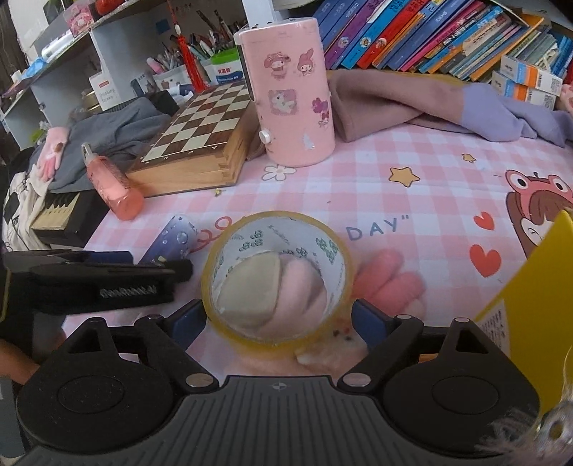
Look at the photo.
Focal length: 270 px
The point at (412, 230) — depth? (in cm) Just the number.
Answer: 21.2
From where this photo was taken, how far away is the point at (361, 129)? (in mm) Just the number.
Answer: 305
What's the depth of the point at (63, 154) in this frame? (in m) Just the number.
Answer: 0.423
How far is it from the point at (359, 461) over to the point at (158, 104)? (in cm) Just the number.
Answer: 56.0
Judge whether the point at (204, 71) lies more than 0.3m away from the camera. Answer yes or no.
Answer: yes
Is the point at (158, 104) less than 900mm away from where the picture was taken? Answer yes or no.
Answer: yes
